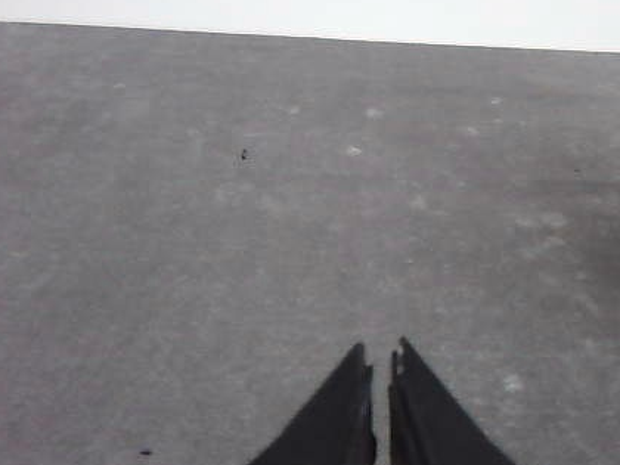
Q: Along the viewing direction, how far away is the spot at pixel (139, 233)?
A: 38.4 cm
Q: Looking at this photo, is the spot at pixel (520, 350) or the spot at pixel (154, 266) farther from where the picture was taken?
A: The spot at pixel (154, 266)
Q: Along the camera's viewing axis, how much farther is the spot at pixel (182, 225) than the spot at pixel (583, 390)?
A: 10.8 cm
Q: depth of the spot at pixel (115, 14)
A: 69.4 cm
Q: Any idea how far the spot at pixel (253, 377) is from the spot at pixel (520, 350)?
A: 12.2 cm
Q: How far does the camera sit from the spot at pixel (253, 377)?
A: 29.3 cm
